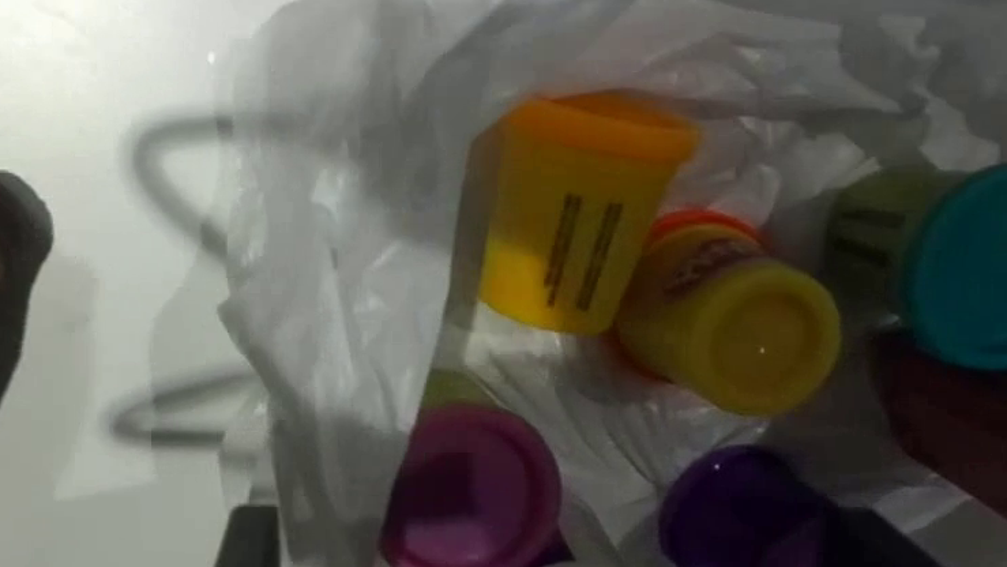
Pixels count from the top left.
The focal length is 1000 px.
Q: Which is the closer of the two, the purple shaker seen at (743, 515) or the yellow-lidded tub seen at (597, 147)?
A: Looks like the yellow-lidded tub.
